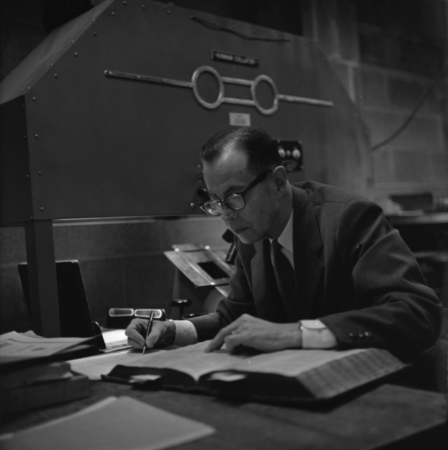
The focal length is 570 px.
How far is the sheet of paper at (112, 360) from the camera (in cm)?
115.4
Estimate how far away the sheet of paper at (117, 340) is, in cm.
162.5
